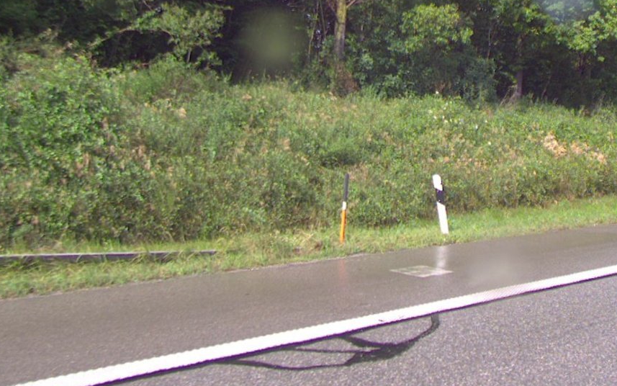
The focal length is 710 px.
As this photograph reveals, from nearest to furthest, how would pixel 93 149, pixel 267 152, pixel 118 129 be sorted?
pixel 93 149
pixel 118 129
pixel 267 152

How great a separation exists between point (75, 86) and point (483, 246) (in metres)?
7.35

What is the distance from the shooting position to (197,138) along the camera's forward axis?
13514 mm

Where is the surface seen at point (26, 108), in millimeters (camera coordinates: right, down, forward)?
(-4552, -1338, 11842)

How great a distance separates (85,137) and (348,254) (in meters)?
4.75

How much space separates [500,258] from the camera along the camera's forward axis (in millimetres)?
9270

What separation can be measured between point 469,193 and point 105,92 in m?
8.10

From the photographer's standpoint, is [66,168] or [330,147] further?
[330,147]

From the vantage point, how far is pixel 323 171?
14.5 m

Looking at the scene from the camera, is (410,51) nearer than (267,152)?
No

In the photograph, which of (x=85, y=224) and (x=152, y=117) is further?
(x=152, y=117)

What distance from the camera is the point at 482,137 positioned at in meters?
18.8

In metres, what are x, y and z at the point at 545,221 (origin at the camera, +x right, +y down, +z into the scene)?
(4.53, 0.52, 13.45)

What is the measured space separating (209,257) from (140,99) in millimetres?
6153

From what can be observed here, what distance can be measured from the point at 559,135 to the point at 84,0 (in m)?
13.4

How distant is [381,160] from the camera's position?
15.8 metres

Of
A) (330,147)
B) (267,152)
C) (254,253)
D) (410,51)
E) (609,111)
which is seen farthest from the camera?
(609,111)

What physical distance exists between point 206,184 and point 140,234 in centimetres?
169

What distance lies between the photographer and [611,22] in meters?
24.0

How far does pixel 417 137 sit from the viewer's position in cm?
1654

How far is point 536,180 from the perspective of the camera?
1760 centimetres

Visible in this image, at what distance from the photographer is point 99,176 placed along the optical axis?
11.1 metres

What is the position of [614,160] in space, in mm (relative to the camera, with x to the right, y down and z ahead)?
(8808, -868, 20034)
